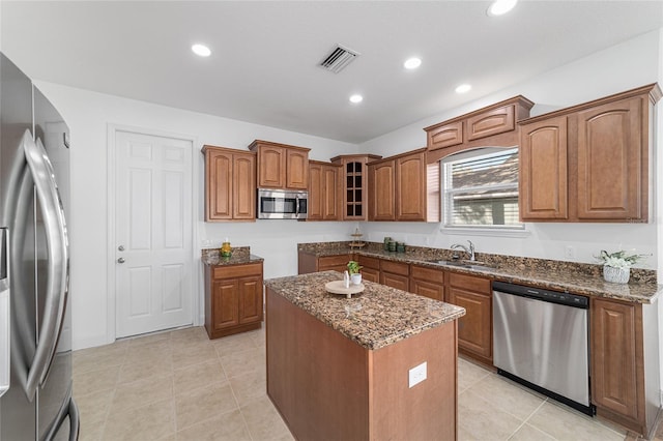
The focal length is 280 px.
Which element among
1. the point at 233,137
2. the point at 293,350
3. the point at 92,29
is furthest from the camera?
the point at 233,137

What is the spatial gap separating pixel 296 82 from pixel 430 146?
1862mm

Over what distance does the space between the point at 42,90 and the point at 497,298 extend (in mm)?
5131

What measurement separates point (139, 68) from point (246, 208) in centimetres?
189

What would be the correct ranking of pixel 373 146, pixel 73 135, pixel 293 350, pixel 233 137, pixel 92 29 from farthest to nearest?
pixel 373 146 → pixel 233 137 → pixel 73 135 → pixel 92 29 → pixel 293 350

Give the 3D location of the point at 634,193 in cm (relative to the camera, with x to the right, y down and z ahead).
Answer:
(227, -21, 207)

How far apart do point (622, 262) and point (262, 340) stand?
3546mm

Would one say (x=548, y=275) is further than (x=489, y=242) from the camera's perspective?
No

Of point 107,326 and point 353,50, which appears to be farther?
point 107,326

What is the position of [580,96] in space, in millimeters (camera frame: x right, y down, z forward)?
(2350, -1168, 2605)

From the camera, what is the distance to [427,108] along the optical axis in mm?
3721

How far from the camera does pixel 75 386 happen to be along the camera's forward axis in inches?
95.2

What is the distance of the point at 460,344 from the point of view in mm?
2928

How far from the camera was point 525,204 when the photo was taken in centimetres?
270

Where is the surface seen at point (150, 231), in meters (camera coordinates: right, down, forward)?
(-2.34, 0.14, 3.58)

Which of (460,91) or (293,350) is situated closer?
(293,350)

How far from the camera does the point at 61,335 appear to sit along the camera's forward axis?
1.23 metres

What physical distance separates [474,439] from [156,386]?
8.46 ft

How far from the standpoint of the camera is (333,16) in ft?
6.65

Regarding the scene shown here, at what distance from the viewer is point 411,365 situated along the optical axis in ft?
4.49

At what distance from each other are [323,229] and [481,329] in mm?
2988

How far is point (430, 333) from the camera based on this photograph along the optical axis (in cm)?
145

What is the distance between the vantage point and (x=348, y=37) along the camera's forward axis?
2.28m
